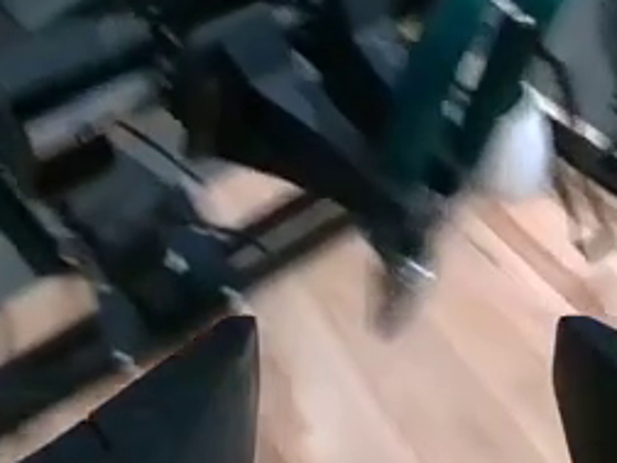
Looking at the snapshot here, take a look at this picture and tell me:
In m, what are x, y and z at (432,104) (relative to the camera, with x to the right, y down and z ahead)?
(0.034, -0.035, 0.218)

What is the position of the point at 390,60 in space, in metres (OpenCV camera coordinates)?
(0.026, -0.053, 0.243)

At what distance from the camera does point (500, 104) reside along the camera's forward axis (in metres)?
0.214

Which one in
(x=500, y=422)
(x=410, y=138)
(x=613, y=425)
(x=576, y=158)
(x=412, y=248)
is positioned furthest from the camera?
(x=576, y=158)

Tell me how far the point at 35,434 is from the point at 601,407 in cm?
67.8

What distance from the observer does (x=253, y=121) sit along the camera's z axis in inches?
9.43

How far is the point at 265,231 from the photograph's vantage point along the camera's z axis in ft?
2.485

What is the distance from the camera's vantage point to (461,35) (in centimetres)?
20.7

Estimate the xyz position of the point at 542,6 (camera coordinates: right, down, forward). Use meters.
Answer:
(0.061, -0.059, 0.202)

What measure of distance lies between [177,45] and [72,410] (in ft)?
1.741

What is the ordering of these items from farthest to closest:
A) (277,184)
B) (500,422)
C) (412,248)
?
(277,184) → (500,422) → (412,248)

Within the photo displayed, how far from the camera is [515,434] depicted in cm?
52.6

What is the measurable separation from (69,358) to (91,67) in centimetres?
54.2

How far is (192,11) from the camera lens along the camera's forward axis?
24.4 centimetres

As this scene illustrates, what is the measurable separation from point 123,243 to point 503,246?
1.015 ft

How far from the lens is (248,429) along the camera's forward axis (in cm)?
9.8

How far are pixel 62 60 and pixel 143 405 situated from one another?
0.165 meters

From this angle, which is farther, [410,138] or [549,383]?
[549,383]

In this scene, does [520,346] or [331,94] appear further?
[520,346]

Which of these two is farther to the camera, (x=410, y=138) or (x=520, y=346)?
(x=520, y=346)

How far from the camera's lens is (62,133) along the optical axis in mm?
233

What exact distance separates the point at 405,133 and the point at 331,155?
22mm

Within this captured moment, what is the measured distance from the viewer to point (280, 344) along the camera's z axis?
0.664 meters
